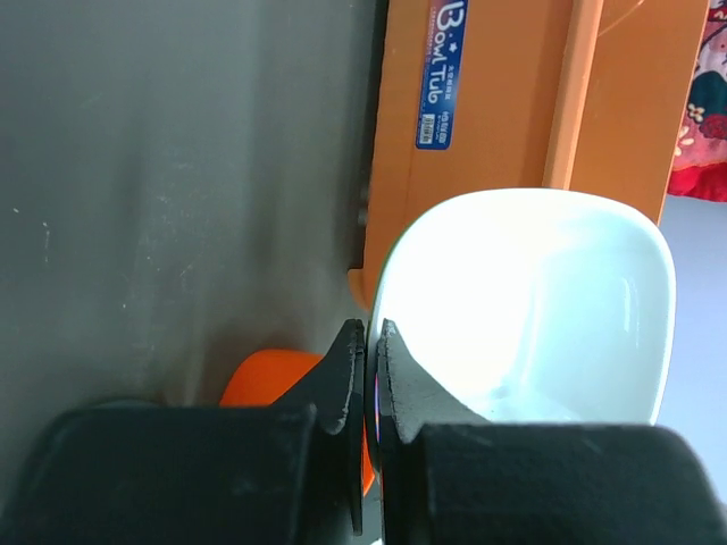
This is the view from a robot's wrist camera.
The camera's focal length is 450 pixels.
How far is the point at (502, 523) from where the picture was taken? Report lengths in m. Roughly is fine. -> 0.03 m
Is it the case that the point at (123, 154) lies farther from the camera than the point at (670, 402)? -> no
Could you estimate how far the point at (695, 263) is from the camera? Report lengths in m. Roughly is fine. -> 0.76 m
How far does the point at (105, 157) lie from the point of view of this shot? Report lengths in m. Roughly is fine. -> 0.22 m
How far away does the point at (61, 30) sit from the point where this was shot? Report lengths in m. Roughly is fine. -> 0.19 m
